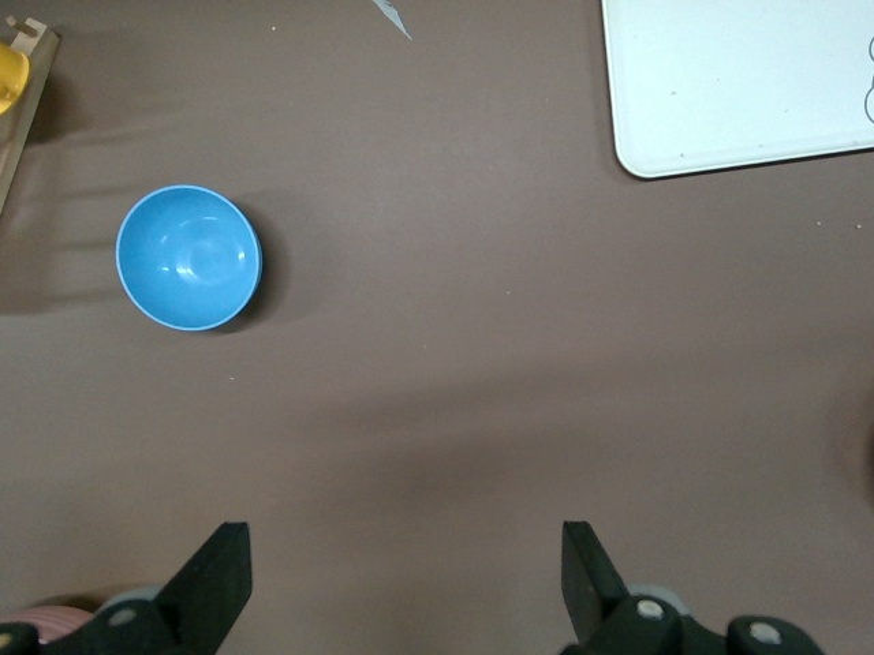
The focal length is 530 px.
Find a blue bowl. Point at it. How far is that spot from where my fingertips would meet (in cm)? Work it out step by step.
Where the fingertips would meet: at (408, 533), depth ≈ 16.4 cm
Blue bowl: at (186, 246), depth ≈ 52.2 cm
Forward = object depth - fingertip depth = 52.2 - 16.4 = 35.8 cm
Right of the fingertips ≈ -24.3 cm
Down from the fingertips ≈ -14.9 cm
Straight-line distance = sqrt(forward^2 + right^2 + down^2) = sqrt(35.8^2 + (-24.3)^2 + (-14.9)^2) = 45.8 cm
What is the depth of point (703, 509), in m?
0.566
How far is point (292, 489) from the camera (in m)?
0.570
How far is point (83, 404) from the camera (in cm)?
56.2
